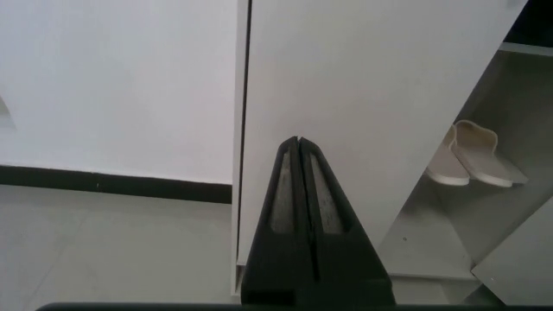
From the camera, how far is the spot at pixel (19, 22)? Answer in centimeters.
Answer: 50.2
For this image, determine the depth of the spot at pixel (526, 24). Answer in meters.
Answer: 0.302
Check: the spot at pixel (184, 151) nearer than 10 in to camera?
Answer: no
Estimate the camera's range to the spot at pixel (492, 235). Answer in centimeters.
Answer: 51.9
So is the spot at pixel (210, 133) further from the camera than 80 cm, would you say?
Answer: no
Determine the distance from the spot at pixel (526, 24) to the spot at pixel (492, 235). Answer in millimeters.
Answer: 383
